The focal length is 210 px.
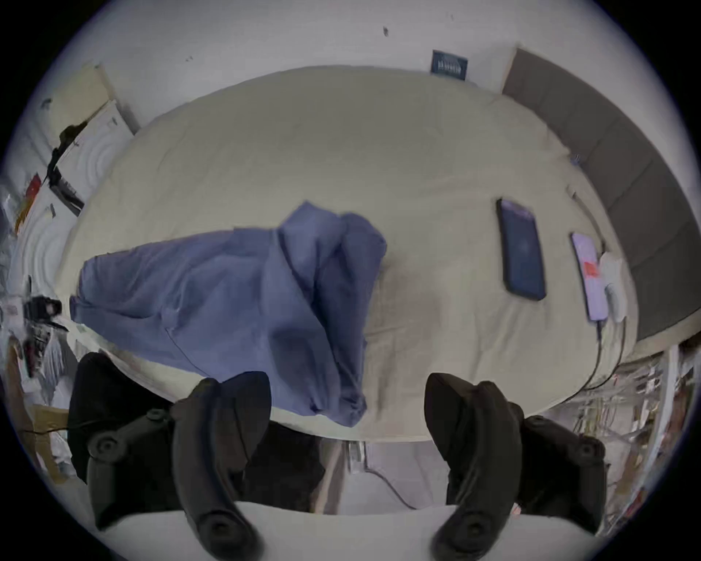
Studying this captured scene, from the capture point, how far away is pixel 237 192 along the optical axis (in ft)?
0.824

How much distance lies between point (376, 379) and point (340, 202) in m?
0.199

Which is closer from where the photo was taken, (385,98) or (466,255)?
(466,255)

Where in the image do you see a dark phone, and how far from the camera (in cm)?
(522, 250), 21.8 cm

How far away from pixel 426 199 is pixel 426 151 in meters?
0.112

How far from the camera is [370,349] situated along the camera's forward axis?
0.608ft

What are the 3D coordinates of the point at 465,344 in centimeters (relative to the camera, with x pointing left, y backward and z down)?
(-11.7, -18.6, 6.5)

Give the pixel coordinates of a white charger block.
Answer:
(614, 288)

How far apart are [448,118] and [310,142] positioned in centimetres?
30.4

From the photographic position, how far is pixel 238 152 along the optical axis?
287 millimetres

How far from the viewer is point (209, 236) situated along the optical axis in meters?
0.227

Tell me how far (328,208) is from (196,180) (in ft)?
0.854

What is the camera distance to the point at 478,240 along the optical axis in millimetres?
224

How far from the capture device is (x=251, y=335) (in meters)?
0.191

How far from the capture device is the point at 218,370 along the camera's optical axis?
185mm

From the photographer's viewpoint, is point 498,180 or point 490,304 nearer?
point 490,304

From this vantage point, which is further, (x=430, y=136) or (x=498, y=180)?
(x=430, y=136)

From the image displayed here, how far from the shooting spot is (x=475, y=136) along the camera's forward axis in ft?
0.988

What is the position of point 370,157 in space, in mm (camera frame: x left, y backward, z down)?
(-30, -269, -181)
